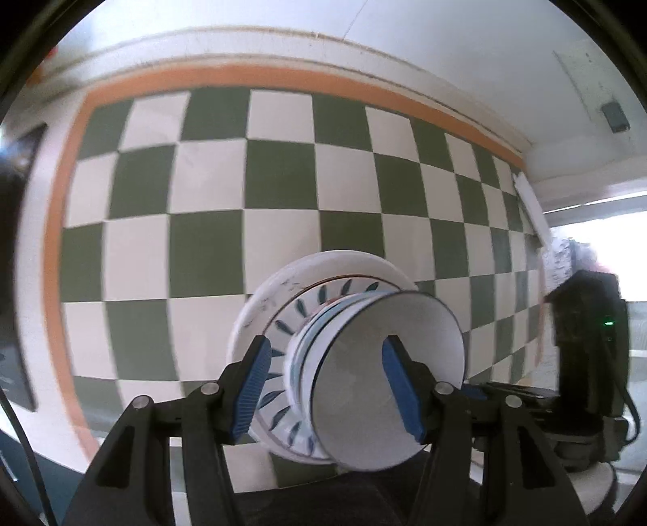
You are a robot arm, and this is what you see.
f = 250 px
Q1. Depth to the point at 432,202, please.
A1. Along the camera's viewing axis, the point at 432,202 is 305 mm out.

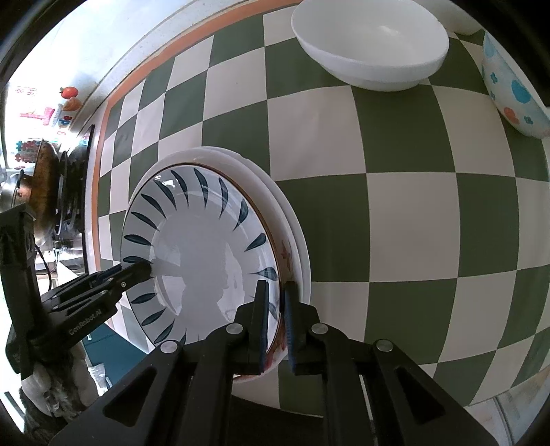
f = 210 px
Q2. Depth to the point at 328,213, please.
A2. Along the camera's viewing axis, the point at 328,213 is 155 mm out.

